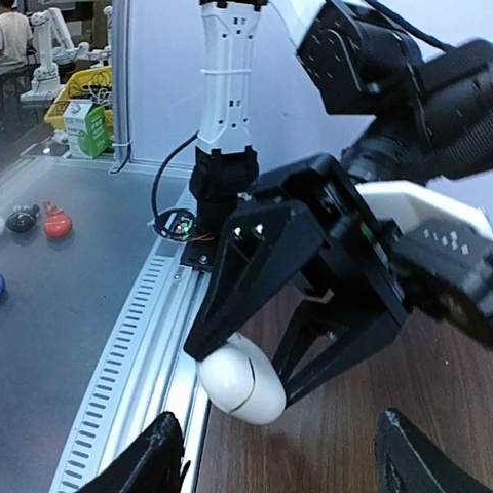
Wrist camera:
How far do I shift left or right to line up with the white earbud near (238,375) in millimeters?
left by 16
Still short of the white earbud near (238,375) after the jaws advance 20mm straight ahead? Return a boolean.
true
